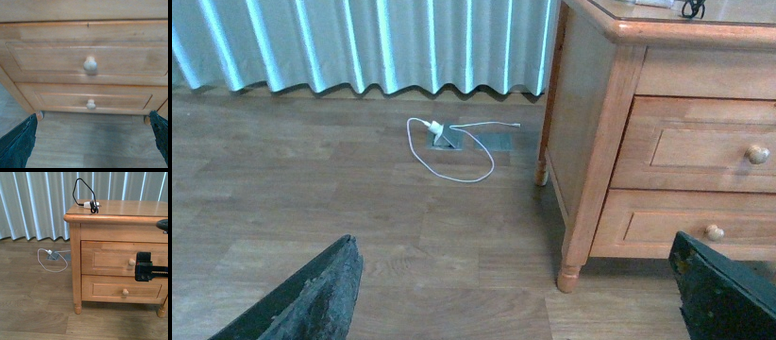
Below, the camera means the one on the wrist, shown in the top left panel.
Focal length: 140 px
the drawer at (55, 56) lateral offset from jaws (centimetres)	5 left
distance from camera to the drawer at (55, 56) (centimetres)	25
